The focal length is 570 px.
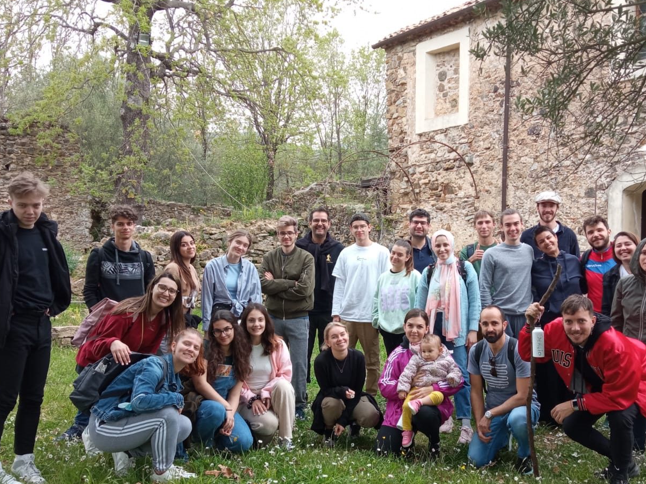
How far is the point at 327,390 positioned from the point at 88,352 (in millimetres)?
1736

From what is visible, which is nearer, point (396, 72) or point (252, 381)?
point (252, 381)

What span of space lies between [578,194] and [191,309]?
6.86m

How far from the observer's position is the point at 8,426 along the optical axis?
450 centimetres

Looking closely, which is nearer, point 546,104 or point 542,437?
point 546,104

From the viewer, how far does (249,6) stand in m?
13.2

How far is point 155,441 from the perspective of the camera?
3378 millimetres

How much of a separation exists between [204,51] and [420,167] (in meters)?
5.71

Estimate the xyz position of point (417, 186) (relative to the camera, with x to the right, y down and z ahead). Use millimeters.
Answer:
(1883, -1109, 11315)

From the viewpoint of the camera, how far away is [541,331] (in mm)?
3393

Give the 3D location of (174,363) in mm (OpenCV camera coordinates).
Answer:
(-956, 785, 3759)

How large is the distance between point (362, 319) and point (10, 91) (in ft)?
56.0

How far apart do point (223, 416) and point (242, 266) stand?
1.50 m

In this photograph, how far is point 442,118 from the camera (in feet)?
35.5

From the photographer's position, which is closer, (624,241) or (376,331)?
(624,241)

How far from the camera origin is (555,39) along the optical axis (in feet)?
11.6

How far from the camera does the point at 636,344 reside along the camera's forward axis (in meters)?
3.43

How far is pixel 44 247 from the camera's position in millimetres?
3514

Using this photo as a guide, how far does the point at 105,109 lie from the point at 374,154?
10804 millimetres

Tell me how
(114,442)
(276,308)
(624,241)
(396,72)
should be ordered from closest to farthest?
(114,442) < (624,241) < (276,308) < (396,72)

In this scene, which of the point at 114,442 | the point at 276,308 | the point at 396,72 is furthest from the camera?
the point at 396,72

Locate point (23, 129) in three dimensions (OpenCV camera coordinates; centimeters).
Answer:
(-721, -272, 1432)

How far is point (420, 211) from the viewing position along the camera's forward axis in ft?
17.4
